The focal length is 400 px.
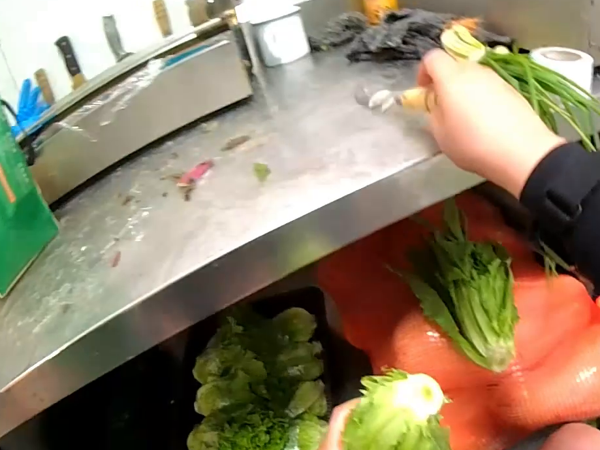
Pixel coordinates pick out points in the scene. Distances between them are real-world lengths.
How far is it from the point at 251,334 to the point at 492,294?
577 mm

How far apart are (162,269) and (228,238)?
6.5 cm

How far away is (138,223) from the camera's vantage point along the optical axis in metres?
0.419

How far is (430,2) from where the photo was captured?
2.053 ft

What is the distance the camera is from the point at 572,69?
33.1cm

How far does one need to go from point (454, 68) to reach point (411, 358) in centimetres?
43.2

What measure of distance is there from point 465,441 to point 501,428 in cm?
6.3

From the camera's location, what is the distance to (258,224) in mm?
327

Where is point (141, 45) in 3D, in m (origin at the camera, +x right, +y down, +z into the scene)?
(-0.421, -0.443, 0.880)

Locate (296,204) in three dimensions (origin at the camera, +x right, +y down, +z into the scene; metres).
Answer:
(-0.003, -0.017, 0.332)

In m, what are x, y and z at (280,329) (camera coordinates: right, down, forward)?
(-0.051, 0.242, 0.930)

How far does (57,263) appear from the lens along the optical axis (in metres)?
0.440

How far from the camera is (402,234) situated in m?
0.703

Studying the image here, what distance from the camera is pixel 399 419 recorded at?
0.293m

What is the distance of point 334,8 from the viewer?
0.792 m

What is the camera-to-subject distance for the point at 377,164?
0.336m
